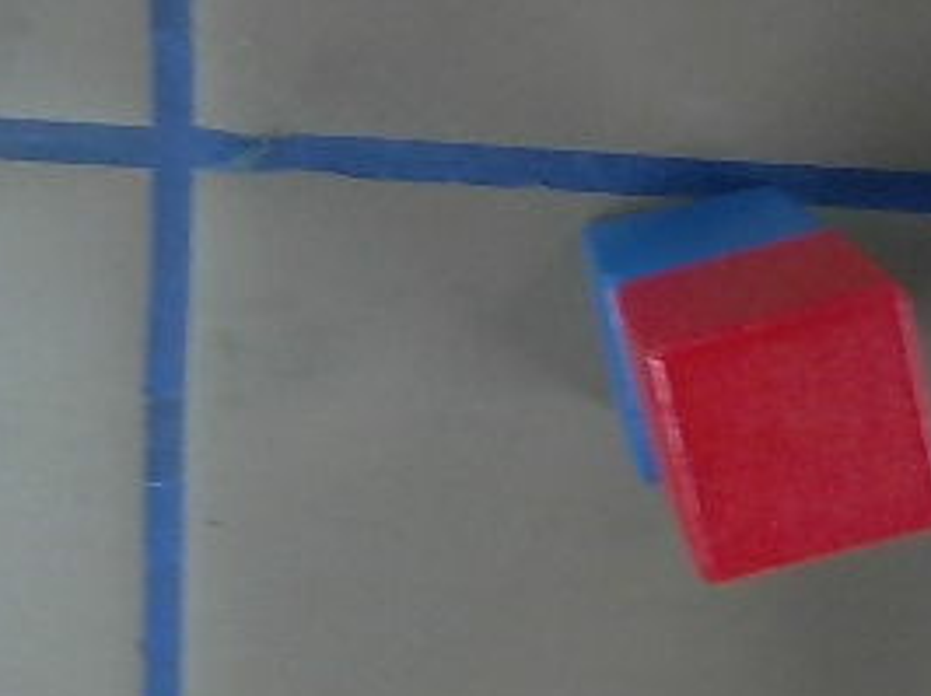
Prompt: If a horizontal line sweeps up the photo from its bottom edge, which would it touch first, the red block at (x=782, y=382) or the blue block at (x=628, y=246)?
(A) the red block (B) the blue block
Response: A

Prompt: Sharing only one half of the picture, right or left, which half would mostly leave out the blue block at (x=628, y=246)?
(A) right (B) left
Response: B

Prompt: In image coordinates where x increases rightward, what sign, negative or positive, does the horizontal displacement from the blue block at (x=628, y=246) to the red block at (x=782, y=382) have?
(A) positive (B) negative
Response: A

